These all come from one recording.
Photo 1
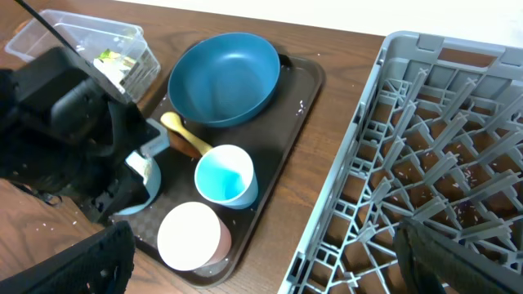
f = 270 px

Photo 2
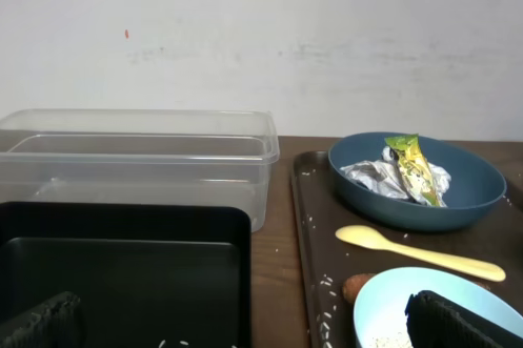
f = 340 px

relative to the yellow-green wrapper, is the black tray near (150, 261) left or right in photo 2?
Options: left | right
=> left
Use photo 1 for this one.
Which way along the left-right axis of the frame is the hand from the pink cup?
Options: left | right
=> right
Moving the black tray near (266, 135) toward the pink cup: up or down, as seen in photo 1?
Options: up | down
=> down
